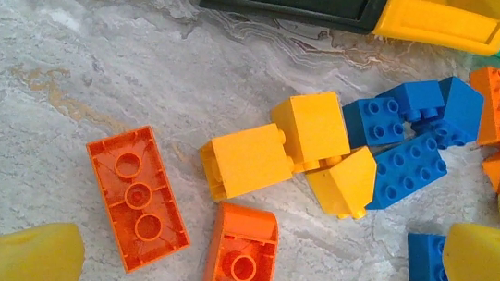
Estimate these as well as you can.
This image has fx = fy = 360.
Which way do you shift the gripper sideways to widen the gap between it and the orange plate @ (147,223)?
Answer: right
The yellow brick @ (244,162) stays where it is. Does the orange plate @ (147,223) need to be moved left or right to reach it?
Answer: right
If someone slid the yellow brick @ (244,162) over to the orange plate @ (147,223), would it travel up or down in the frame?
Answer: down
